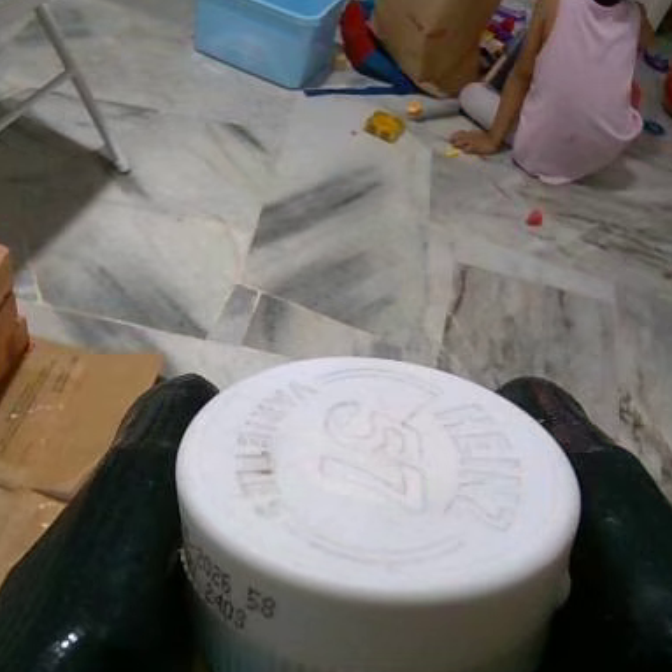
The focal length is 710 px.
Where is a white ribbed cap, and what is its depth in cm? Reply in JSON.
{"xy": [381, 513], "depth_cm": 6.0}
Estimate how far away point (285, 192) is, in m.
1.30
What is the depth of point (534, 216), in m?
1.39
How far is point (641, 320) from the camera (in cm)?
126.0
